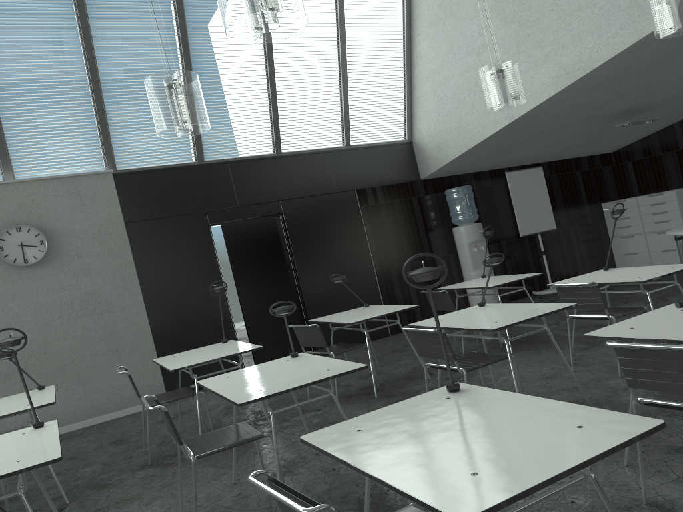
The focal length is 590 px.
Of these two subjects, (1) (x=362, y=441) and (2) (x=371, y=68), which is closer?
(1) (x=362, y=441)

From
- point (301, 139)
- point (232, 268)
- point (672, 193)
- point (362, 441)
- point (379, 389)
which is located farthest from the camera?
point (672, 193)

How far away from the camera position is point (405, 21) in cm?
780

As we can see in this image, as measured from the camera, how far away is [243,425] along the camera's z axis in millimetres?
3285

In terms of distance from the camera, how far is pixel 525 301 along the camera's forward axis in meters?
8.53

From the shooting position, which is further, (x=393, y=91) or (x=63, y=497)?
(x=393, y=91)

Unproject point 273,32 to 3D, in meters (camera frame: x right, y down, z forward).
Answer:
(-0.32, -1.03, 2.73)

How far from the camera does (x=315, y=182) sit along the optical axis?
753 centimetres

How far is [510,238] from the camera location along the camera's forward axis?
8.89 m

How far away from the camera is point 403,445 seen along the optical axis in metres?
1.78

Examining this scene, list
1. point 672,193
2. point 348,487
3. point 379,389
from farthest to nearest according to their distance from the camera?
point 672,193
point 379,389
point 348,487

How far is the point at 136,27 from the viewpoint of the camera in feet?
20.6

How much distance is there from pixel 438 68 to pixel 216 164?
3.05 metres

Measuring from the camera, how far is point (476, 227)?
8.01m

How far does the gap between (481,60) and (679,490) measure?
5.42 m

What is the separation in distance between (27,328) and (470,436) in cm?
529

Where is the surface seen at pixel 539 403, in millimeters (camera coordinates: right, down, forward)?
(637, 476, 1907)

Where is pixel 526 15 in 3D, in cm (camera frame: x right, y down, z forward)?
(193, -251, 617)

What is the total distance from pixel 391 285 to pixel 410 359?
186 centimetres

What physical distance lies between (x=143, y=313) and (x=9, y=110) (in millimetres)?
2406

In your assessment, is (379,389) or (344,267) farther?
(344,267)

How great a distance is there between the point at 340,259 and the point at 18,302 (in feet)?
12.0

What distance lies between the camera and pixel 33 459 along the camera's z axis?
245 centimetres
